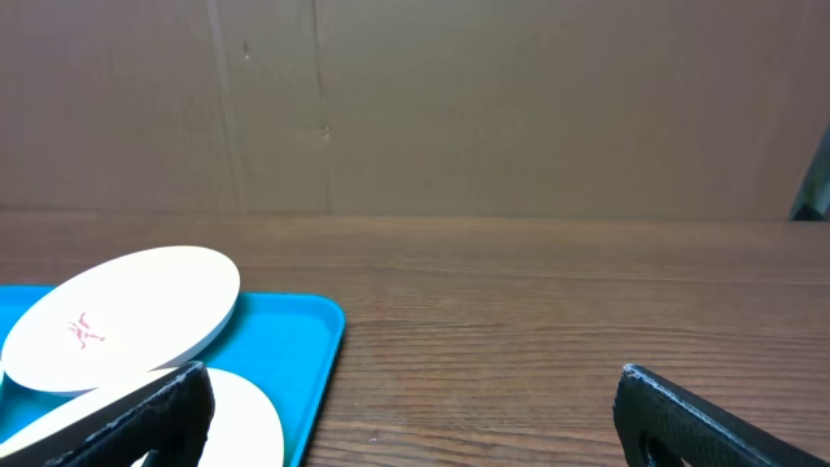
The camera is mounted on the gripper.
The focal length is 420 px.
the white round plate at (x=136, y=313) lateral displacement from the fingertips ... Left by 26.6cm.
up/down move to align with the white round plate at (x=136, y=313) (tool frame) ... Down by 16.7cm.
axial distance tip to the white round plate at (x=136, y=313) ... 25.9cm.
